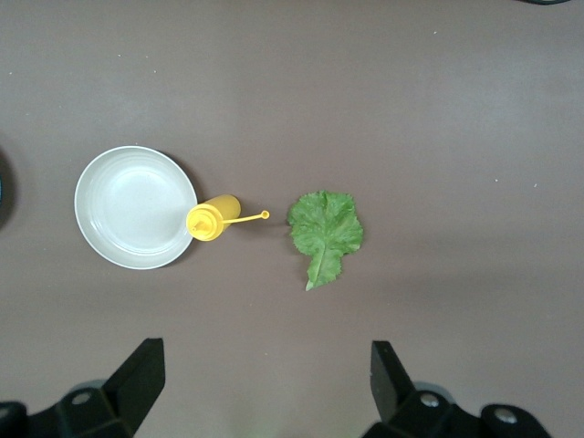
Is the green lettuce leaf to the right of the tool center point of the end effector? Return a boolean.

true

Relative to the green lettuce leaf, which way is the yellow squeeze bottle in the photo: right or left?

left

Based on this camera view, which vertical direction (up or down) moves the gripper away from the yellow squeeze bottle?

down

